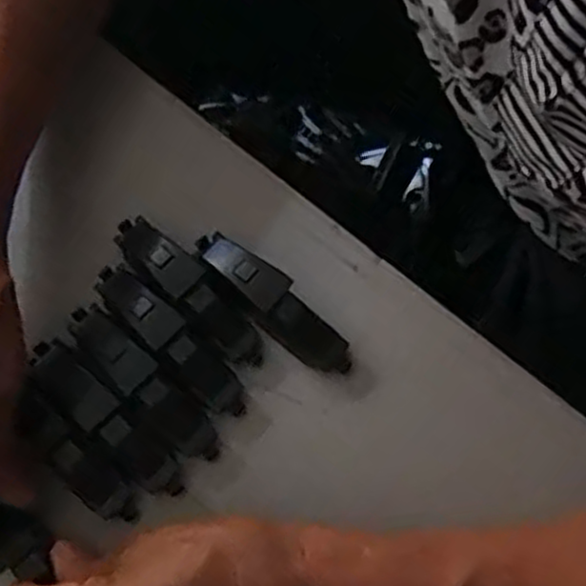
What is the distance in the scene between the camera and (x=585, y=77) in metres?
0.244

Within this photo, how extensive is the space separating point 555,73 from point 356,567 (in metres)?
0.174

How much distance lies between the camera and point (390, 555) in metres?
0.248

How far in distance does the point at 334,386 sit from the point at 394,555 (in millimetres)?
86

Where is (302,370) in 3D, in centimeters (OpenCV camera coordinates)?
(0.4, 3.3, 32.0)

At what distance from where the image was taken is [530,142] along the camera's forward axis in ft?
0.943

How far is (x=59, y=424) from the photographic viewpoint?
290 mm

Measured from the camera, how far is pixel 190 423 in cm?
30.8

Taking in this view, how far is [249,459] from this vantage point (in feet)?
1.012

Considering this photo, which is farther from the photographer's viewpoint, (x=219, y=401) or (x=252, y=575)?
(x=219, y=401)

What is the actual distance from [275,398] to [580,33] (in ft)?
0.571

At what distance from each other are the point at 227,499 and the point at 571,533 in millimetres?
131

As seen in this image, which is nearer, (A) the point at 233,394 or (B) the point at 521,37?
(B) the point at 521,37

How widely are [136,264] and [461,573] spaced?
0.176 metres

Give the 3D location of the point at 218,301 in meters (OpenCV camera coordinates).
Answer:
(-0.031, 0.004, 0.316)

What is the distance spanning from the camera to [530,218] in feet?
1.444

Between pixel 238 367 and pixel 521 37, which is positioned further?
pixel 238 367

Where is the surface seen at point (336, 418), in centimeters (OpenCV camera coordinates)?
(1.8, 5.3, 31.5)

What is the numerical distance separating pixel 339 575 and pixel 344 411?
82 mm

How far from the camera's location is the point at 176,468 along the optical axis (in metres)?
0.303

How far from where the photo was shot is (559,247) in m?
0.446
